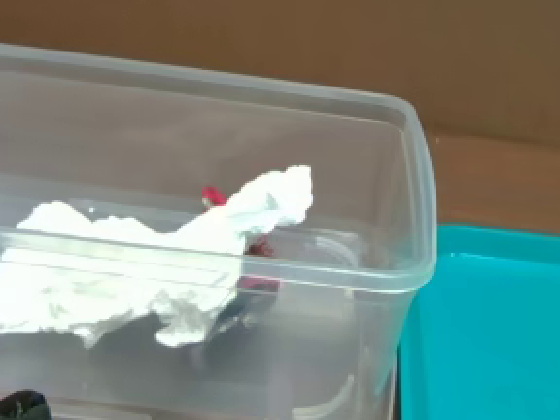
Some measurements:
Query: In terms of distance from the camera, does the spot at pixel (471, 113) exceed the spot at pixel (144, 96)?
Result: Yes.
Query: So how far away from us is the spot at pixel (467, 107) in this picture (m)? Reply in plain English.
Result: Measured from the camera, the spot at pixel (467, 107) is 0.595 meters away.
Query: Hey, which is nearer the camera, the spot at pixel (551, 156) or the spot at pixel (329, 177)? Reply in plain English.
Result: Of the spot at pixel (551, 156) and the spot at pixel (329, 177), the camera is closer to the spot at pixel (329, 177).
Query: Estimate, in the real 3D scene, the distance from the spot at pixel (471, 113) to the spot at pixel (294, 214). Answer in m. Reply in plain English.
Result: The straight-line distance between the spot at pixel (471, 113) and the spot at pixel (294, 214) is 0.362 meters.
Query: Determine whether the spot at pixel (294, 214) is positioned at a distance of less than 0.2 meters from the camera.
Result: No.
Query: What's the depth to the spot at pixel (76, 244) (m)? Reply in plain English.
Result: From the viewpoint of this photo, the spot at pixel (76, 244) is 0.240 meters away.
